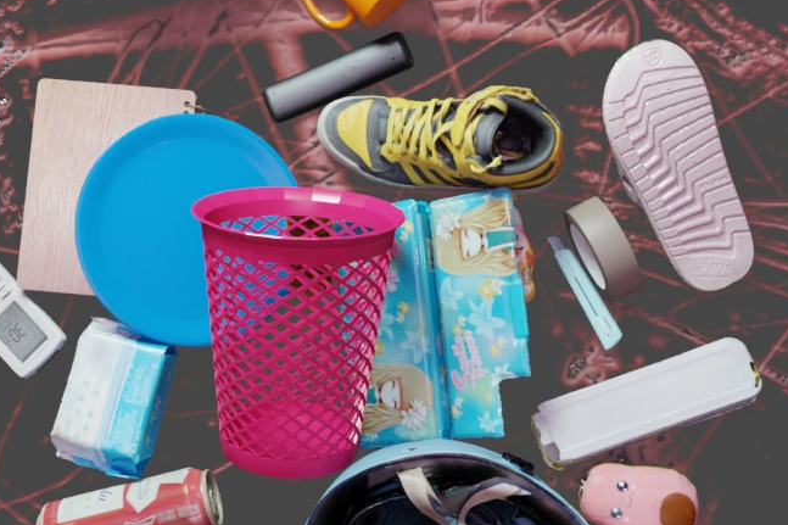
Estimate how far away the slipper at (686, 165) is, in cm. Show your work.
Opposite edges: (636, 44), (712, 290)
Real size parallel to the image plane ≈ 23.9 cm
Apparent size = sqrt((712 - 636)^2 + (290 - 44)^2) = 257 px
Focal length ≈ 1120 px
Depth = focal length * real size / apparent size = 1120 * 23.9 / 257 = 104.2 cm
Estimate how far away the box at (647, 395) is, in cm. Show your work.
Opposite edges: (538, 440), (755, 365)
Real size parallel to the image plane ≈ 21.4 cm
Apparent size = sqrt((755 - 538)^2 + (440 - 365)^2) = 230 px
Depth = focal length * real size / apparent size = 1120 * 21.4 / 230 = 104.2 cm
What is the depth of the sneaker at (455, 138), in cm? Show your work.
Opposite edges: (317, 136), (563, 136)
Real size parallel to the image plane ≈ 22.8 cm
Apparent size = 563 - 317 = 246 px
Depth = focal length * real size / apparent size = 1120 * 22.8 / 246 = 103.8 cm
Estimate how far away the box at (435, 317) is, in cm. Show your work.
Opposite edges: (447, 197), (447, 438)
Real size parallel to the image plane ≈ 22.2 cm
Apparent size = 438 - 197 = 241 px
Depth = focal length * real size / apparent size = 1120 * 22.2 / 241 = 103.2 cm
